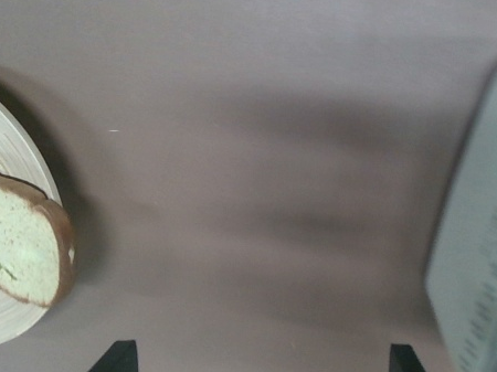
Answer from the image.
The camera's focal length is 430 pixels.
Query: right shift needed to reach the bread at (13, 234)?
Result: no
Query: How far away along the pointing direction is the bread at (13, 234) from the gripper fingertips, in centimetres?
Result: 22.6
